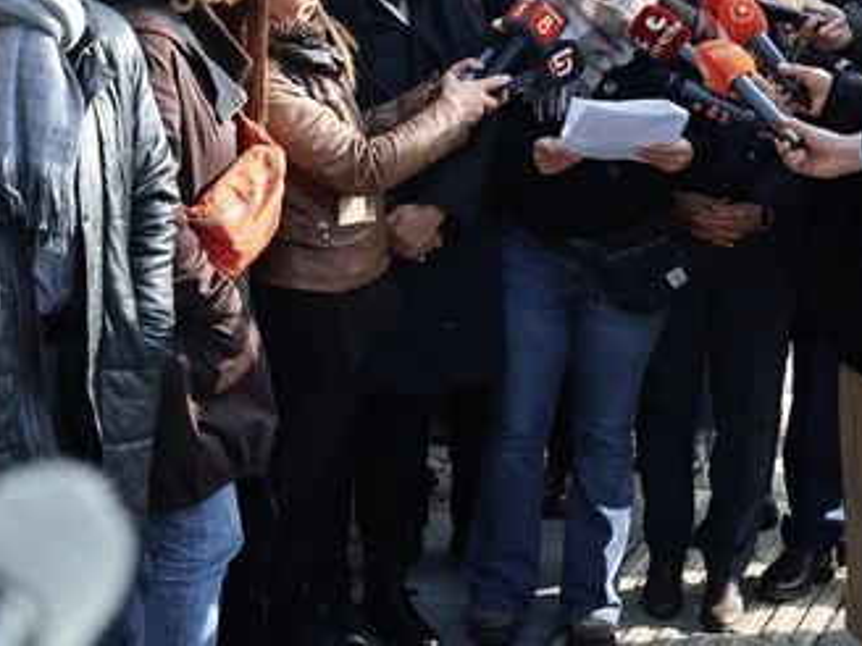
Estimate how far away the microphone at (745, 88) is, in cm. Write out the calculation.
Edges: (722, 38), (784, 142)
Physical span across the view ≈ 29.3 cm
Span in pixels = sqrt((784 - 722)^2 + (142 - 38)^2) = 121 px
Focal length ≈ 2080 px
Depth = focal length * physical span / span in pixels = 2080 * 29.3 / 121 = 503.7 cm
